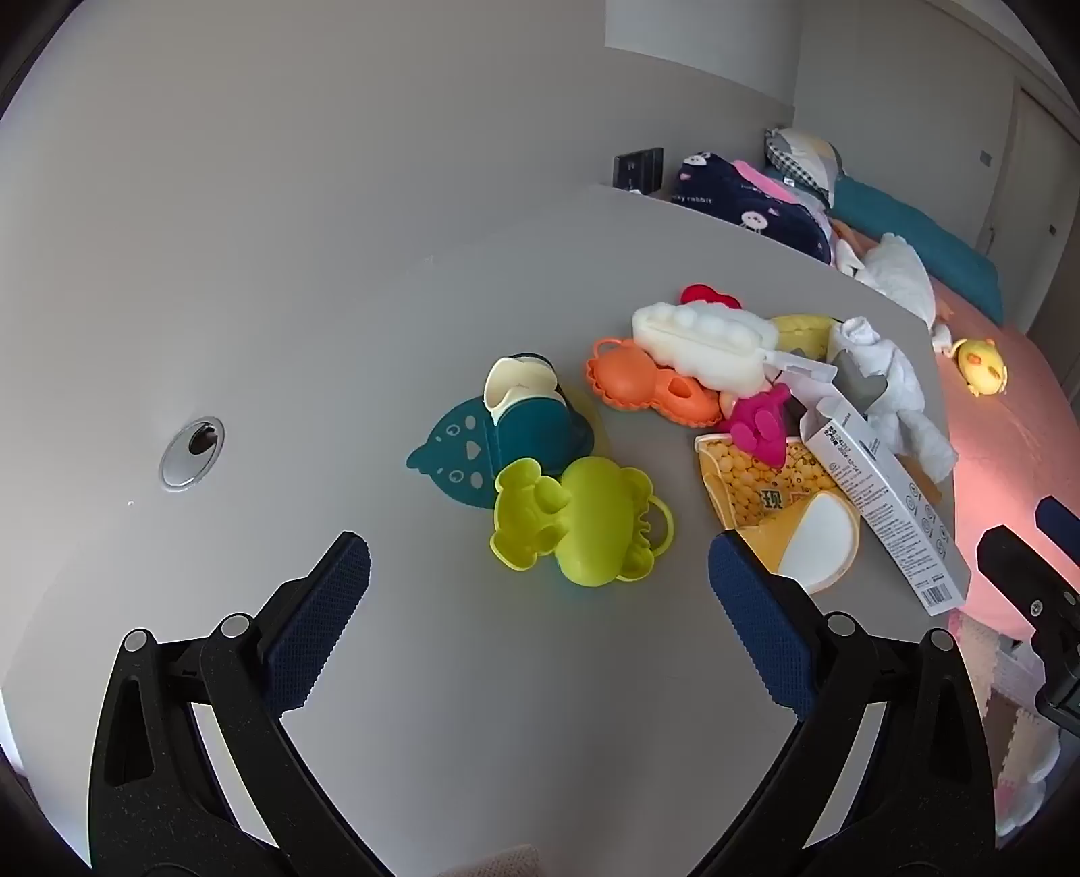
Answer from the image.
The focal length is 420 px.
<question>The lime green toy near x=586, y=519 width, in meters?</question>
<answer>0.052m.</answer>
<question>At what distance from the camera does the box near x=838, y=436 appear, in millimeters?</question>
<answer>166mm.</answer>
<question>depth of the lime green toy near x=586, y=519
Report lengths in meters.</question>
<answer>0.161m.</answer>
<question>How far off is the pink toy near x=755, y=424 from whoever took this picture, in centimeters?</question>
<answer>17.8cm.</answer>
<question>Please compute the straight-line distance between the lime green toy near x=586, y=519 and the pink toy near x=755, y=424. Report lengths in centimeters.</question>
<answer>9.2cm.</answer>
